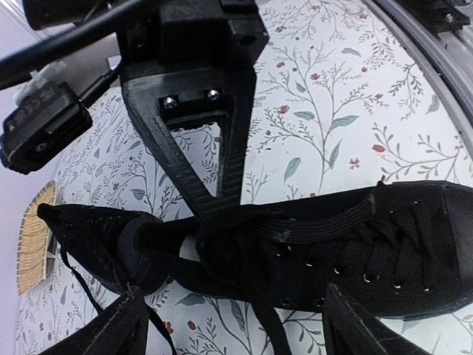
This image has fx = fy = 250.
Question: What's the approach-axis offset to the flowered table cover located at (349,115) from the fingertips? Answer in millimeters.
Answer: 156 mm

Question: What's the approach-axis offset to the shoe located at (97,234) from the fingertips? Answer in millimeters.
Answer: 112 mm

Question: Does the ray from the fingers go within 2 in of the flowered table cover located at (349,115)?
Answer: nope

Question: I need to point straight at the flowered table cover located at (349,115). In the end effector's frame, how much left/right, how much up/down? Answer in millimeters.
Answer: right by 106 mm / up by 44 mm

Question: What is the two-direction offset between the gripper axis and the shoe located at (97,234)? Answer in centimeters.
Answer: left by 13.8 cm / down by 6.4 cm

